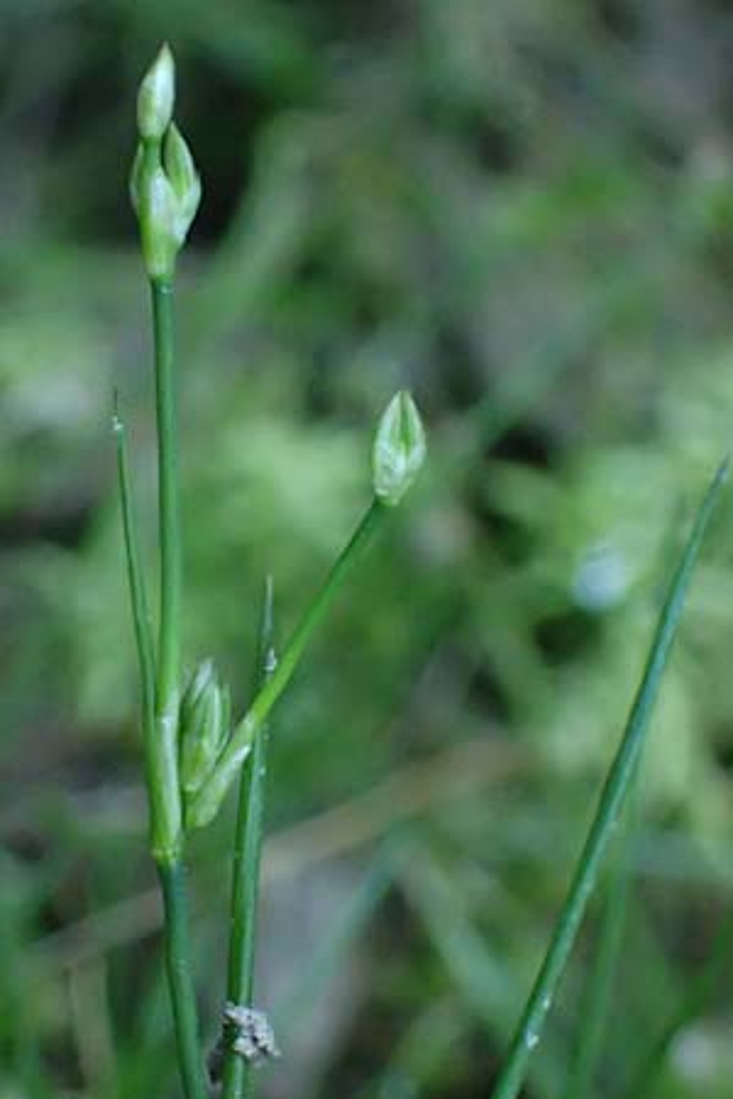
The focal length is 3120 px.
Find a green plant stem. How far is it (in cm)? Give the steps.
Position in the image: (167, 550)
Opposite edges: (162, 282), (172, 858)
Apparent span = sqrt((172 - 162)**2 + (858 - 282)**2) = 576 px
Actual span ~ 2.5 cm
Distance = focal length * actual span / apparent span = 3120 * 2.5 / 576 = 13.5 cm
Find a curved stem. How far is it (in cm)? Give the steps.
Position in the image: (282, 670)
Opposite edges: (191, 826), (379, 501)
Apparent span = sqrt((379 - 191)**2 + (826 - 501)**2) = 375 px
Actual span ~ 1.6 cm
Distance = focal length * actual span / apparent span = 3120 * 1.6 / 375 = 13.3 cm
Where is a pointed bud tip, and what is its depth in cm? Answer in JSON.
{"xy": [397, 450], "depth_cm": 13.8}
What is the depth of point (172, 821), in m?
0.136
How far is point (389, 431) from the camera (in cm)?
13.8
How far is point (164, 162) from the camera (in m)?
0.137
